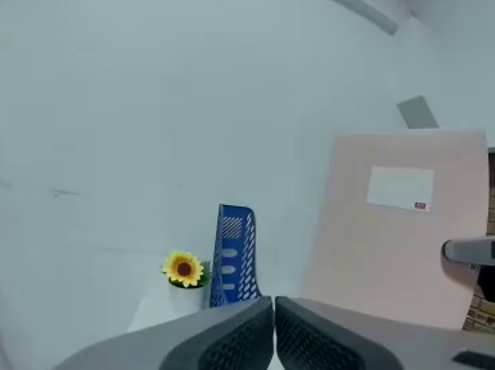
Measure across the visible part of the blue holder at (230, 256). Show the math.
Actual size ≈ 12.1 cm
Opposite edges: (213, 256), (255, 256)
Size in the image = 255 - 213 = 42 px
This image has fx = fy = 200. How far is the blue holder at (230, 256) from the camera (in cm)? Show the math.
Depth = focal length · actual size / size in the image = 200 · 12.1 / 42 = 57.6 cm
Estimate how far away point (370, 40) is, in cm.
78.8
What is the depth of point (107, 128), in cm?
48.0
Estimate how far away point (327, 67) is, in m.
0.706
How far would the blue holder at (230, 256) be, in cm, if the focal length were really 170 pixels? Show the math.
Depth = focal length · actual size / size in the image = 170 · 12.1 / 42 = 49.0 cm
